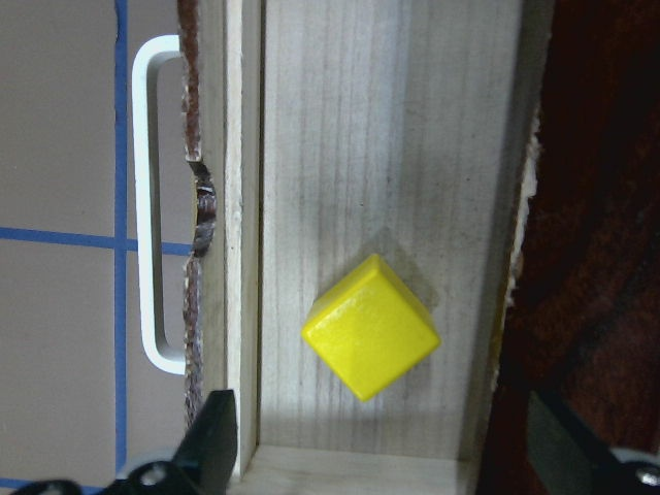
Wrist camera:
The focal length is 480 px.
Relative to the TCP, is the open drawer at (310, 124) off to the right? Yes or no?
No.

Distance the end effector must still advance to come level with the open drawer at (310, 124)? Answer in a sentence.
The axial distance from the jaws to the open drawer at (310, 124) is 115 millimeters.

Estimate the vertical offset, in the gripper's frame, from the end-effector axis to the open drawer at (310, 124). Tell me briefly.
The gripper should go 81 millimeters up.

